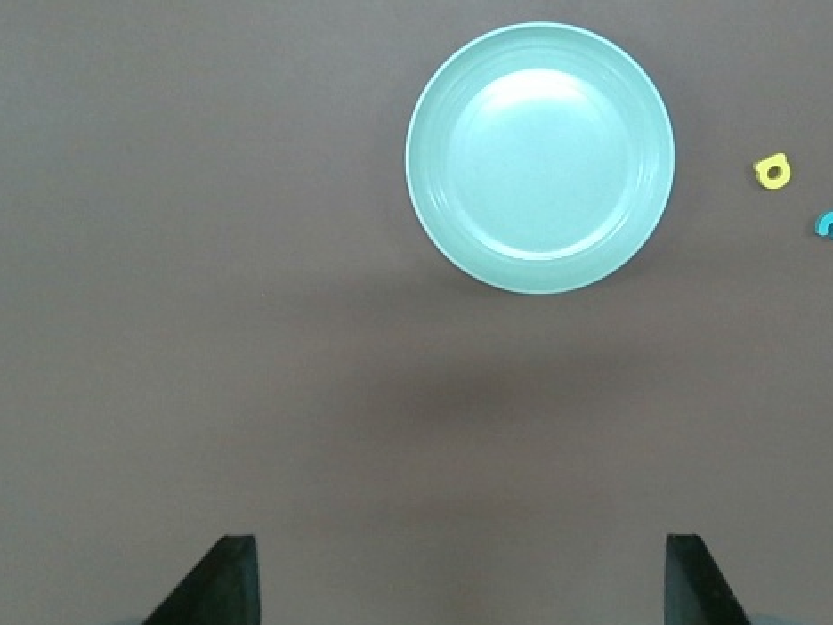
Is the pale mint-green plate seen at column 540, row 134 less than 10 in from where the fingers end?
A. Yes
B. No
B
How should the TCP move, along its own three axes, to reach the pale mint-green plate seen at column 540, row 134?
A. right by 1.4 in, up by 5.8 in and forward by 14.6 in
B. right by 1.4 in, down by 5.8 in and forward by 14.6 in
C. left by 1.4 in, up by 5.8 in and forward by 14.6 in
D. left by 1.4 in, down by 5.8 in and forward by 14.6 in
A
